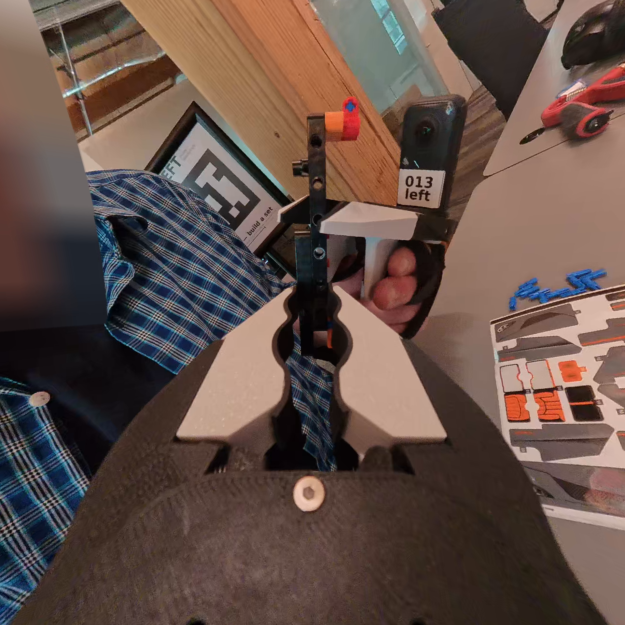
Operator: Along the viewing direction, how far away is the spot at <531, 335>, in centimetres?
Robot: 22.4 centimetres or so.
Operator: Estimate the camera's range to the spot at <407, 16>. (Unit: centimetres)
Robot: The spot at <407, 16> sits about 299.7 centimetres away.
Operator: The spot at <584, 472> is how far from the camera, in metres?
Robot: That's 0.154 metres.
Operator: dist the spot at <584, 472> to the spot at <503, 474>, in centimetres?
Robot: 16.4 centimetres
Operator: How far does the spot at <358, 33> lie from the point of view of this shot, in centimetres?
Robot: Depth: 302.7 centimetres.
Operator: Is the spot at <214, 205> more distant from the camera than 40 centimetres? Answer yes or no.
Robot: Yes
